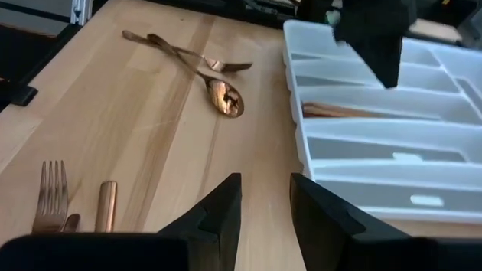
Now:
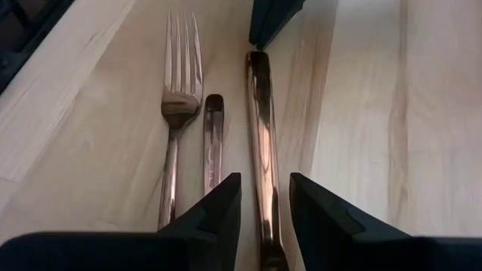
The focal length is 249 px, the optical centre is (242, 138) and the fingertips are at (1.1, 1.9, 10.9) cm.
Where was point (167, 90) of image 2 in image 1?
[40, 213]
